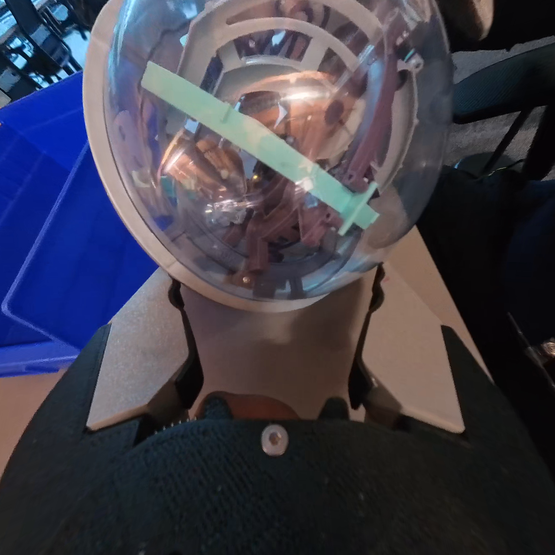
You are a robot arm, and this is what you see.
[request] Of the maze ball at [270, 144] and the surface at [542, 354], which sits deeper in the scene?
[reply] The surface at [542, 354]
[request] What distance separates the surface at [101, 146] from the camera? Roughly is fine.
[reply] Approximately 7 cm
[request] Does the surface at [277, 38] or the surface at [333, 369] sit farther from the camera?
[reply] The surface at [333, 369]
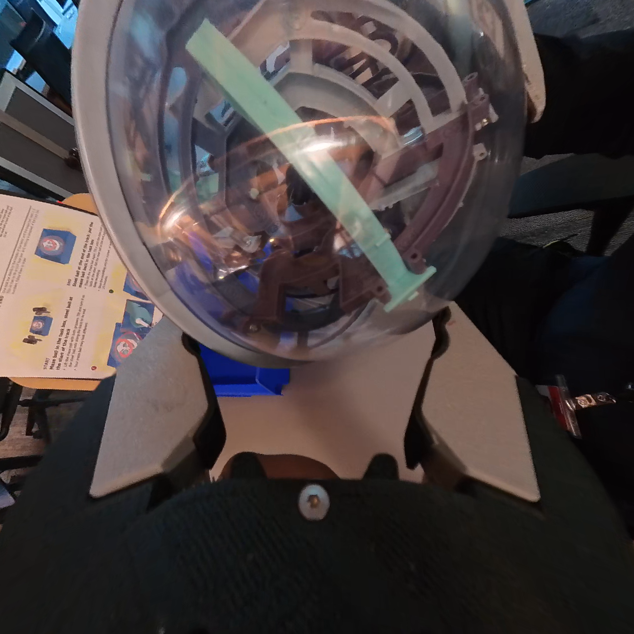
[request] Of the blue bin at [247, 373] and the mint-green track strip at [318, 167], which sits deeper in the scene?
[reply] The blue bin
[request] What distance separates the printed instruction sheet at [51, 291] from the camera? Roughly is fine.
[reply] Approximately 41 cm
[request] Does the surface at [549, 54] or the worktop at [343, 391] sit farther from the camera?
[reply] The worktop at [343, 391]
